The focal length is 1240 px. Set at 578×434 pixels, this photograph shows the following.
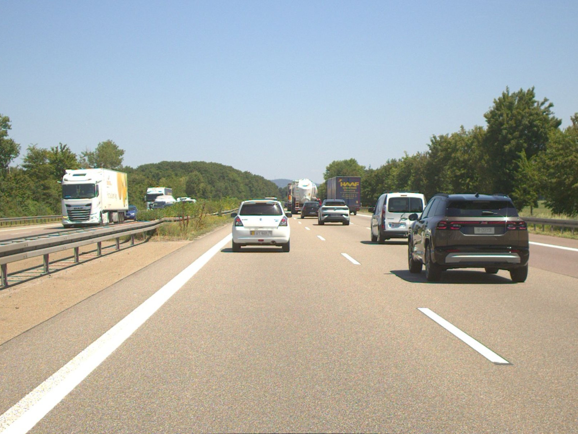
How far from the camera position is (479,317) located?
1638cm

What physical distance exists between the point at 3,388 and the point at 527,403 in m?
4.14

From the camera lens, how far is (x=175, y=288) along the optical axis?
21168 millimetres

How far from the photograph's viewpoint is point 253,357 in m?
12.0

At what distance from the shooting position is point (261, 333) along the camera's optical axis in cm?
1410

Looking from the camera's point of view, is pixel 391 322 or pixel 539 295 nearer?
pixel 391 322

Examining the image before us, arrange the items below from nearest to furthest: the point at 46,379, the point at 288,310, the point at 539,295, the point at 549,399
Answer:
the point at 549,399 → the point at 46,379 → the point at 288,310 → the point at 539,295

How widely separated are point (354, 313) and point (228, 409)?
7948mm

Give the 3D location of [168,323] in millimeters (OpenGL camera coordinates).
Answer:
(-1484, -1302, -15198)

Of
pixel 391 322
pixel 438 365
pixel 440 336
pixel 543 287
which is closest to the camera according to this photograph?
pixel 438 365

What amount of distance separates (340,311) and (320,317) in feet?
3.39

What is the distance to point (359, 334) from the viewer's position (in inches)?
557

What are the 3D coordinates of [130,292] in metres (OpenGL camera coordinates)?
(-2.58, -1.21, -20.14)

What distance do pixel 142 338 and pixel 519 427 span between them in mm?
6025

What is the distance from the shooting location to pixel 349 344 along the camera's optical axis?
13.3 meters

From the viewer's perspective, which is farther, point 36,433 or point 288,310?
point 288,310

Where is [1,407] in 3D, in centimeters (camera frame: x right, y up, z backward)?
(-212, -139, -912)

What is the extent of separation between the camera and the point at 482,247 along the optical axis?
21568 millimetres

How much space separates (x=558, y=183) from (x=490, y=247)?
192ft

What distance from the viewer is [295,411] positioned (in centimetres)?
900

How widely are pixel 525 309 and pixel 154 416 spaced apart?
9.85 metres

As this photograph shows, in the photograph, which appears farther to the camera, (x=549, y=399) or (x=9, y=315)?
(x=9, y=315)

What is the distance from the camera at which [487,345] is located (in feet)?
43.0
